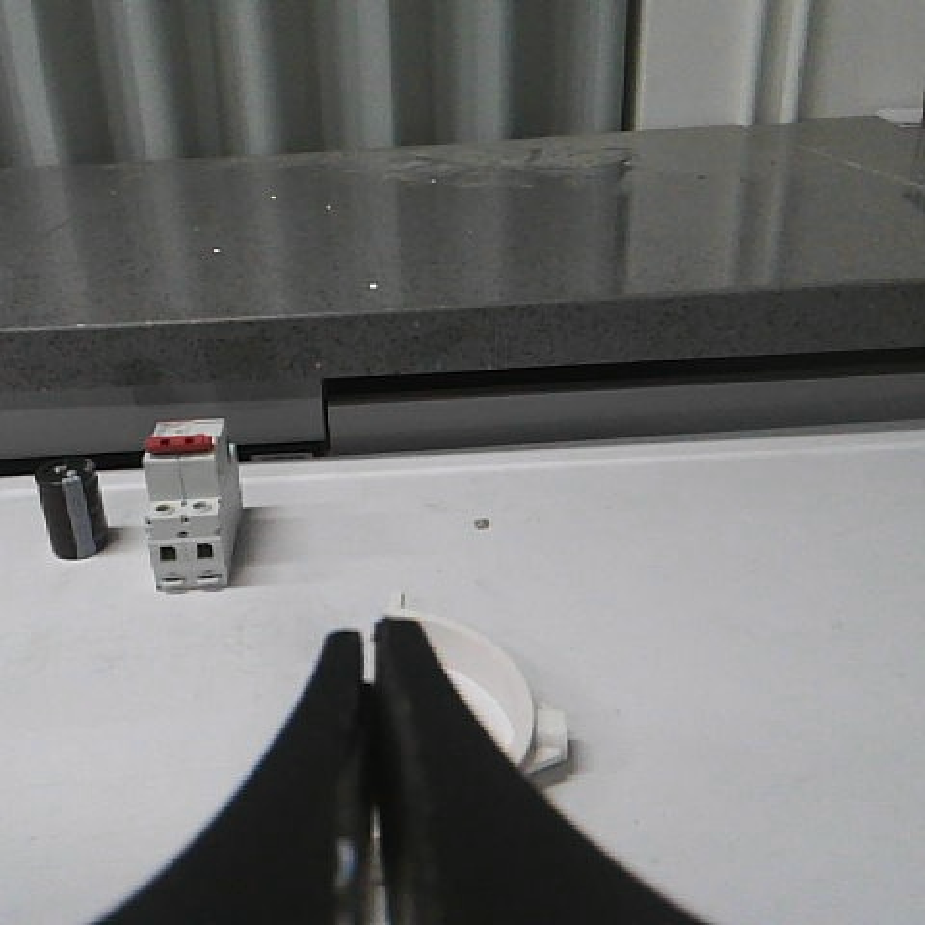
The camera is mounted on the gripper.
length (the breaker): 81 mm
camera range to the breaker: 451 mm
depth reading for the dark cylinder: 477 mm
